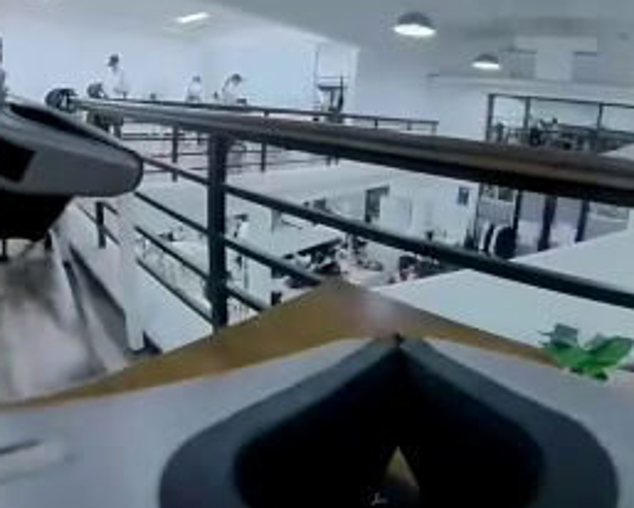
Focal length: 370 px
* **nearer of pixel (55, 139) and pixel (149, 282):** pixel (55, 139)
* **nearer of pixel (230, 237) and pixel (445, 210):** pixel (230, 237)
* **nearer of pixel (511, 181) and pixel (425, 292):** pixel (511, 181)
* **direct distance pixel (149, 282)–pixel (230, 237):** 0.75 m
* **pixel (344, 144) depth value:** 0.78 m
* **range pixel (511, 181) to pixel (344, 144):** 0.37 m
